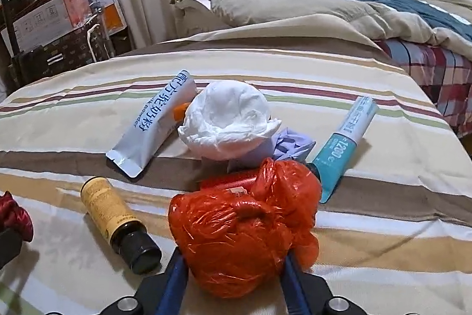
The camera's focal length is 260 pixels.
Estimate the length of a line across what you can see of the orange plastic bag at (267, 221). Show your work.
Real size ≈ 6.5 cm
Endpoints: (184, 255), (318, 201)
Size in the image = √((318 − 184)² + (255 − 201)²) = 144 px
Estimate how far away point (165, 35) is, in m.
1.67
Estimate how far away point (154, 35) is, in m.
1.64
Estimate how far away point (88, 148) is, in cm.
21.7
